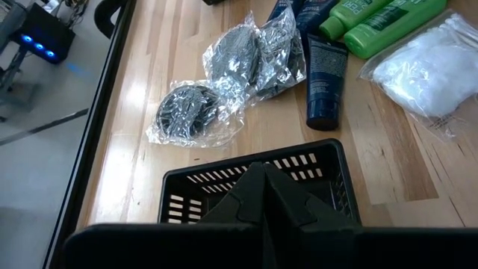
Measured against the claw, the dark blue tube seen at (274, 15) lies right.
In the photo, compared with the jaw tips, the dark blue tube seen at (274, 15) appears higher.
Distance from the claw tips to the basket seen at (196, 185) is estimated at 0.138 m.
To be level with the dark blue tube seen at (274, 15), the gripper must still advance 0.233 m.
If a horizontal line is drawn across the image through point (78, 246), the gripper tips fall above it.
